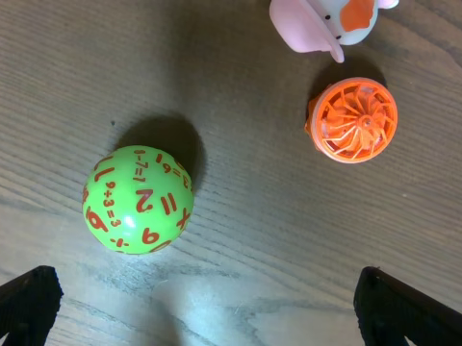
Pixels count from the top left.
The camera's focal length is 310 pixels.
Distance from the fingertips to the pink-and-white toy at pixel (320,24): 0.144 m.
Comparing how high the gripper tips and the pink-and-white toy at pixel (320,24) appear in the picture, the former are lower.
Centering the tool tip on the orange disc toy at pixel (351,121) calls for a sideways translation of 0.090 m right.
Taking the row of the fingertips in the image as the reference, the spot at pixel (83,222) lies above it.
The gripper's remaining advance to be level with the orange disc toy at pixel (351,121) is 0.110 m.
